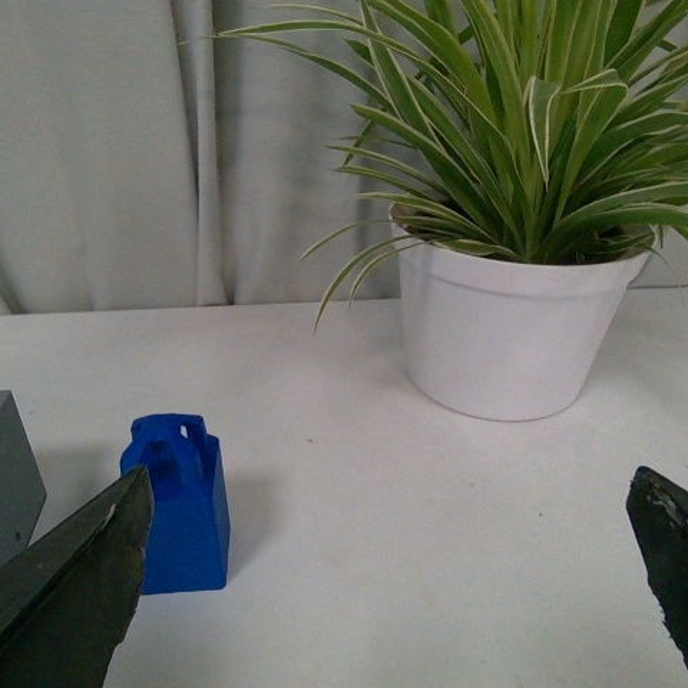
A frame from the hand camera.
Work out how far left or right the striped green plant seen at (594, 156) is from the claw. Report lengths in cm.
Right 14.2 cm

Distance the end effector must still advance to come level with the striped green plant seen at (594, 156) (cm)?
26.3 cm

